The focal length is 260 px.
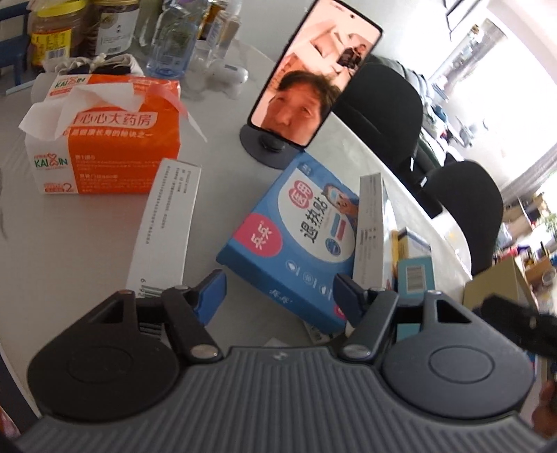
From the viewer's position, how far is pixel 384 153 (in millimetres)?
1035

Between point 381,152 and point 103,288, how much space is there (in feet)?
3.625

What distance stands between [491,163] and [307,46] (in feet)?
15.750

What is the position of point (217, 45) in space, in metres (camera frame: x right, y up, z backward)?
(-0.099, 0.270, -0.336)

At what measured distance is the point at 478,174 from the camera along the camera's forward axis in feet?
2.628

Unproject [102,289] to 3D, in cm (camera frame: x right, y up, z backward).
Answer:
(-13.0, -5.3, -15.1)

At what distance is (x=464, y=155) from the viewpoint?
3494mm

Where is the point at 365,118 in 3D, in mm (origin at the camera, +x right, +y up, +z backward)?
(371, 428, -1034)

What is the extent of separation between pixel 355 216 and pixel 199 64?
32.9 centimetres

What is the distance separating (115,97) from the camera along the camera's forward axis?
0.145 metres

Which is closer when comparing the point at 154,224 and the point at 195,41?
the point at 154,224

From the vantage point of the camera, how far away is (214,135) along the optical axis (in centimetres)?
29.0

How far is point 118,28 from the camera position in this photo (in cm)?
23.1

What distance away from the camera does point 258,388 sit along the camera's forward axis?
0.048 meters

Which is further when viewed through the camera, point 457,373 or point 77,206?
point 77,206

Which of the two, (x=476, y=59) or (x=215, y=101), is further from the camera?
(x=476, y=59)

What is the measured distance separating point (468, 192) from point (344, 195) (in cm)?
88.9

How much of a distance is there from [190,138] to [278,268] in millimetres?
183

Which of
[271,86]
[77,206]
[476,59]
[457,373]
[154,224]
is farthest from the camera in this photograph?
[476,59]

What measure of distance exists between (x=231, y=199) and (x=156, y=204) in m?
0.114

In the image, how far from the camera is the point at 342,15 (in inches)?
7.17

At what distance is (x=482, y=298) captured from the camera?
314mm

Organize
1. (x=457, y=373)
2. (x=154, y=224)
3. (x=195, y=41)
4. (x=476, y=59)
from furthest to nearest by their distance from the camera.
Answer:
(x=476, y=59) > (x=195, y=41) > (x=154, y=224) > (x=457, y=373)
